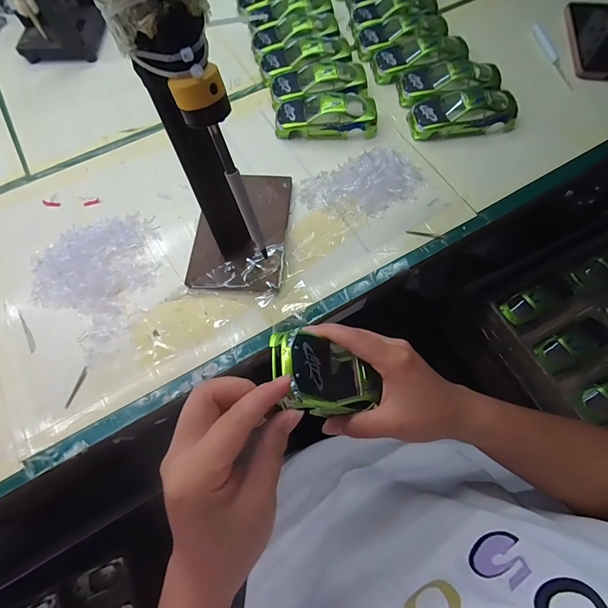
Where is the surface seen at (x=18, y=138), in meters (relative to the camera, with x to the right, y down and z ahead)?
(-0.380, -0.220, 0.464)

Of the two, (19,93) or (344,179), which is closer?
(344,179)

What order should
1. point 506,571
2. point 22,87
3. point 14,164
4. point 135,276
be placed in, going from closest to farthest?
point 506,571, point 135,276, point 14,164, point 22,87

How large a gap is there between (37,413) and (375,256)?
370mm

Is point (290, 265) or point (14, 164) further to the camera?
point (14, 164)

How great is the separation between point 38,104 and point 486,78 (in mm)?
609

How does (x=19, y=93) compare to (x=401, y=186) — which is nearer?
(x=401, y=186)

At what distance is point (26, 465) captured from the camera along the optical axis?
306mm

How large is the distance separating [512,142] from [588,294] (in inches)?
10.36

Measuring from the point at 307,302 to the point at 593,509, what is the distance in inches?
11.75

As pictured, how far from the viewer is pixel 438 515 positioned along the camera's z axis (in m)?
0.291

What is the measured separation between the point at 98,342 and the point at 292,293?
7.94 inches

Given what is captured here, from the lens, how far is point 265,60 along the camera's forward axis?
1.588 feet

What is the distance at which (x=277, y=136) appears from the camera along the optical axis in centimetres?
45.3

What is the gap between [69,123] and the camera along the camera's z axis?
473 millimetres

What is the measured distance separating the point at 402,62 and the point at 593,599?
0.557 meters

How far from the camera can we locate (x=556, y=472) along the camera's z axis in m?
0.290

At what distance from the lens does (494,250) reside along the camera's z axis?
3.311ft

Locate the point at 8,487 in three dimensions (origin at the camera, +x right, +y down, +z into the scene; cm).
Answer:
(-25.8, 16.0, 30.4)

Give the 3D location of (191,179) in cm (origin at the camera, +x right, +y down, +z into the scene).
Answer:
(-8.9, -9.8, 27.5)

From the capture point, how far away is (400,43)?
48.4 cm

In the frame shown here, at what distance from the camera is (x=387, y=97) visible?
474mm

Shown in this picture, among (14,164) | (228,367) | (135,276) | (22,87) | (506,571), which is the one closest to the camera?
(506,571)
